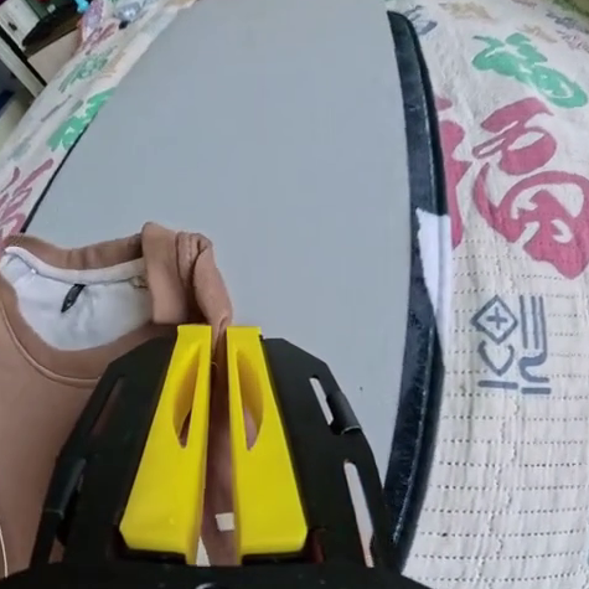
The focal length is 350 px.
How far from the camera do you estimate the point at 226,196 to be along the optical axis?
1.185ft

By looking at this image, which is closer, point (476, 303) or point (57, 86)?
point (476, 303)

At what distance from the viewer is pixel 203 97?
18.58 inches

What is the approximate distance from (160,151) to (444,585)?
542 mm

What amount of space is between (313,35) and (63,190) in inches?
18.61

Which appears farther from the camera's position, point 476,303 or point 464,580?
point 476,303

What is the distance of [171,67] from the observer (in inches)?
22.09

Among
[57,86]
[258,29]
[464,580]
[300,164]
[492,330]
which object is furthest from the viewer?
[57,86]

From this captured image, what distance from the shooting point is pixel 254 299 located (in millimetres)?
297

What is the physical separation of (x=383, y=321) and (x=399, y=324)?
0.012m

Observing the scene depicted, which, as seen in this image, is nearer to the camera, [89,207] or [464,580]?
[464,580]

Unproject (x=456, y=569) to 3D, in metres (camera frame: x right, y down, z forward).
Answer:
(0.122, 0.177, 0.182)

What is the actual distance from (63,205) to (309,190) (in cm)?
37.0

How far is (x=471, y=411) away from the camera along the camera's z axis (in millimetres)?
230

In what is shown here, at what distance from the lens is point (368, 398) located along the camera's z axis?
0.245 meters

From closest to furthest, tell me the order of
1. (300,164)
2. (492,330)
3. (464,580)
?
1. (464,580)
2. (492,330)
3. (300,164)

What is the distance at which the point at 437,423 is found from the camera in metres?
0.230

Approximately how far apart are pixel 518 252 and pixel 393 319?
13.1 centimetres

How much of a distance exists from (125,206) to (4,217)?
34.3 cm

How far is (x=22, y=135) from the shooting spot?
0.675 m

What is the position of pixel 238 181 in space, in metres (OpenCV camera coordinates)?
(-0.057, -0.122, 0.368)

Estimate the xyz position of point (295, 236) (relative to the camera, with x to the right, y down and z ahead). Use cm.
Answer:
(0.2, -5.3, 31.9)

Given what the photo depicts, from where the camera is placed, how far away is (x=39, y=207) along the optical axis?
465 mm
